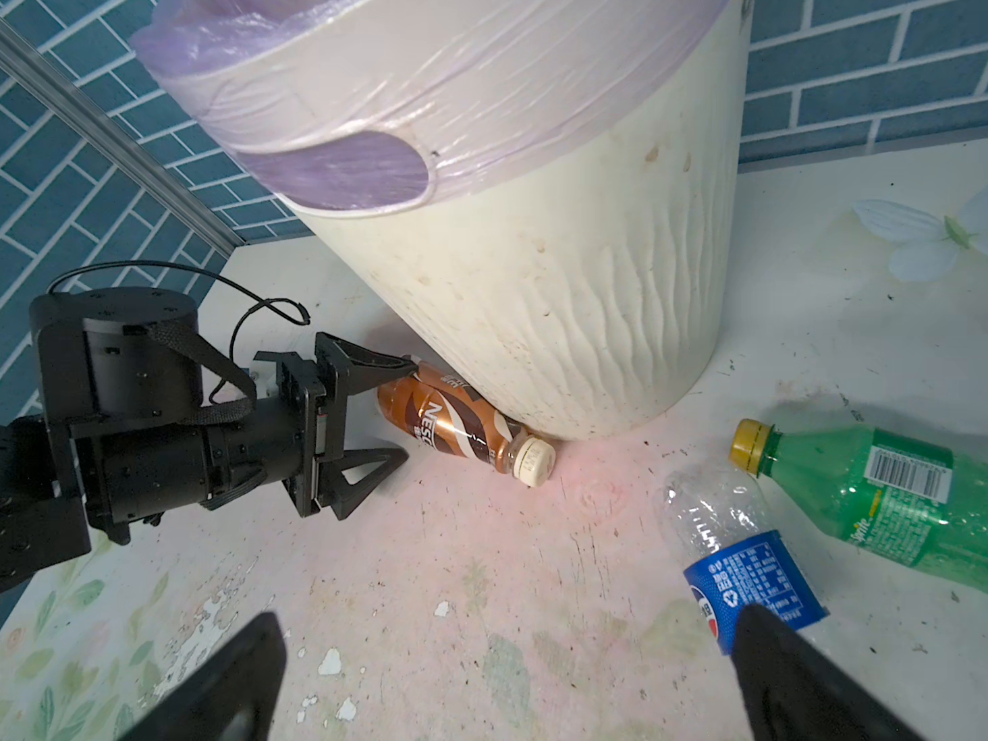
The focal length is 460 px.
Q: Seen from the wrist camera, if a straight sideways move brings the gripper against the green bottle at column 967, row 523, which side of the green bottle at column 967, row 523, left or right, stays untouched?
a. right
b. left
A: a
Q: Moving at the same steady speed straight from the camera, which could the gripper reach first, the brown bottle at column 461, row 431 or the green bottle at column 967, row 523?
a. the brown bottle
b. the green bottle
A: b
